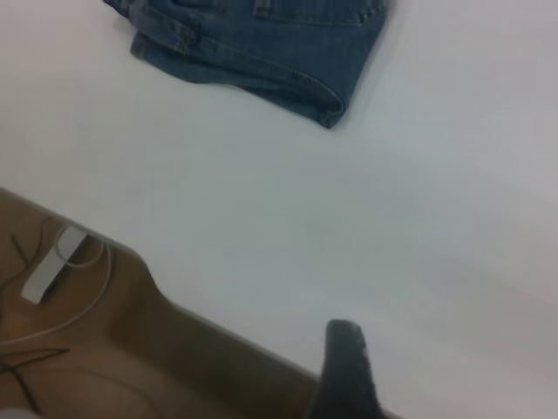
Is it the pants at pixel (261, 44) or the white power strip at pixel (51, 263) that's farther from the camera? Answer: white power strip
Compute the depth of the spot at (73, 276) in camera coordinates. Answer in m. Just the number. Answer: 1.464
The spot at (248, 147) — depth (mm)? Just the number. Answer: 500
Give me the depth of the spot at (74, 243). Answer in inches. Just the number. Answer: 58.3
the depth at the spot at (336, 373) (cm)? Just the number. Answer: 9.9
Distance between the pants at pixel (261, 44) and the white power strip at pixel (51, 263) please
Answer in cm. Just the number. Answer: 114.0
